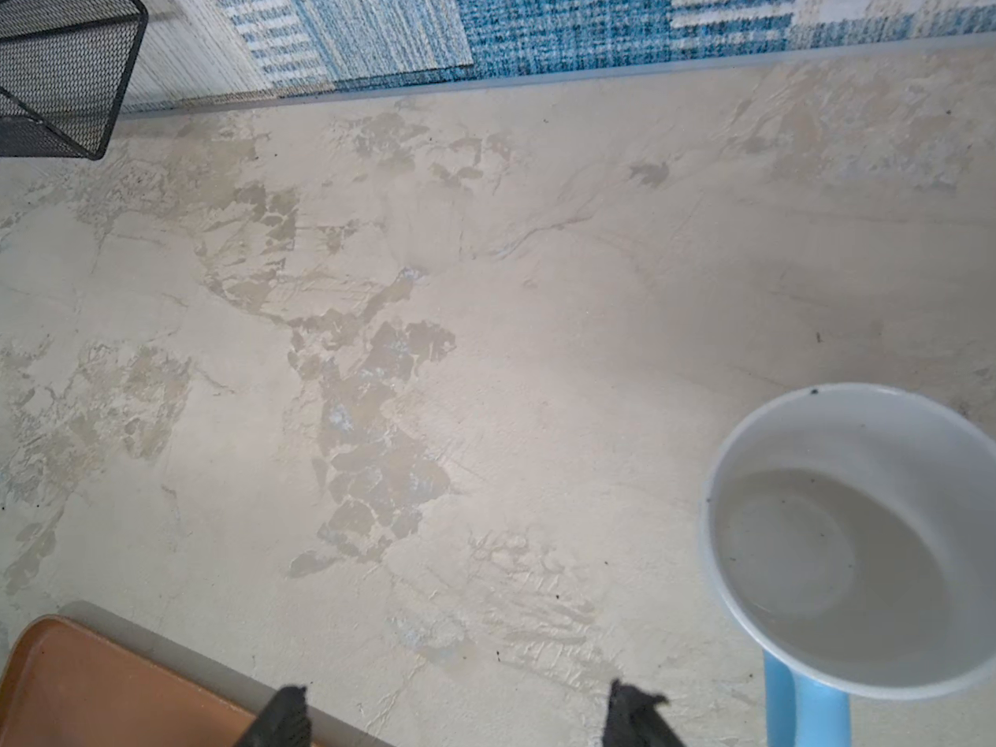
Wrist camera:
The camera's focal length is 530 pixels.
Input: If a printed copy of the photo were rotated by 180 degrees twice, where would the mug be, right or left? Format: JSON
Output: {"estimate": "right"}
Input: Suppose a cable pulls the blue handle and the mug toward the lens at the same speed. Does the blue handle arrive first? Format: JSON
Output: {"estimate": "yes"}
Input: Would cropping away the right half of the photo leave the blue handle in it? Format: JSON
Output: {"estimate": "no"}
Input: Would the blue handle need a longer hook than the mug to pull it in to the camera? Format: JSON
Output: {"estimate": "no"}
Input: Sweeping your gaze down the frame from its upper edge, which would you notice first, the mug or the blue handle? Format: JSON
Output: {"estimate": "the mug"}
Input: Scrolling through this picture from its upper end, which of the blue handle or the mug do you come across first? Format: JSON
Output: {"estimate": "the mug"}
